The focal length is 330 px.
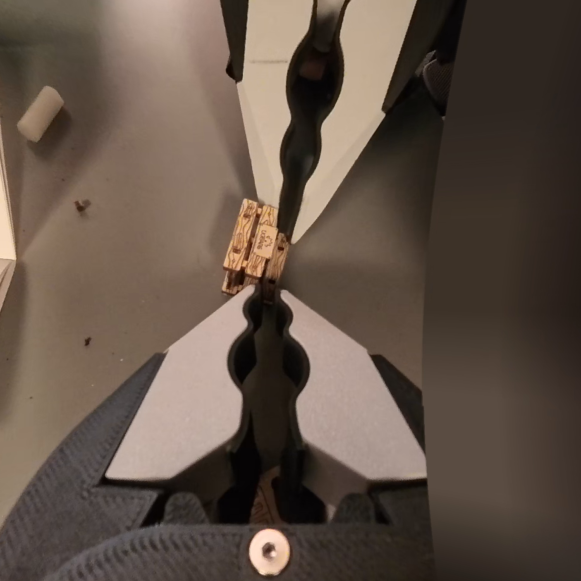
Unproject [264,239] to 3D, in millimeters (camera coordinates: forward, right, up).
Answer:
(143, -12, 21)

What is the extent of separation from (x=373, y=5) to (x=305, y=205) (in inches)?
2.93

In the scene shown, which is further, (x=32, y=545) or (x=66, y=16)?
(x=66, y=16)

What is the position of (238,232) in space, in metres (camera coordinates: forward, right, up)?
(0.143, -0.022, 0.024)

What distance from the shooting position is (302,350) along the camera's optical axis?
0.098 metres

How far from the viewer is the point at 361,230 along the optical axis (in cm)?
19.5

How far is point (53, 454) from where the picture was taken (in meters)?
0.063

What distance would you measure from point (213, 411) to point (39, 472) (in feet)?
0.116

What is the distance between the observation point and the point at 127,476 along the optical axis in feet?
0.194

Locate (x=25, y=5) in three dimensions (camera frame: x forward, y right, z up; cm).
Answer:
(19.6, -14.9, 15.8)

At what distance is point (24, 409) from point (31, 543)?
0.091m

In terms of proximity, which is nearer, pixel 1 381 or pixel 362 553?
pixel 362 553

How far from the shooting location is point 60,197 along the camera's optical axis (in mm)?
156

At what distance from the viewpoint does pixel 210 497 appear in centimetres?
6.4

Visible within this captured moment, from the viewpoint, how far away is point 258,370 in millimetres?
148

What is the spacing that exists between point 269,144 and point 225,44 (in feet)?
0.409

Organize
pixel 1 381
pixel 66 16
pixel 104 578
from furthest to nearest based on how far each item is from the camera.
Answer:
1. pixel 66 16
2. pixel 1 381
3. pixel 104 578

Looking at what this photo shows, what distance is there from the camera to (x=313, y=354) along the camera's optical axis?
0.313ft

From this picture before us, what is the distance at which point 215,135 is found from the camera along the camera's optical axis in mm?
195

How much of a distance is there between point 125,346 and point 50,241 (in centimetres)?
5.9

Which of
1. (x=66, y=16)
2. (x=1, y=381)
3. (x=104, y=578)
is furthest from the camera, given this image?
(x=66, y=16)
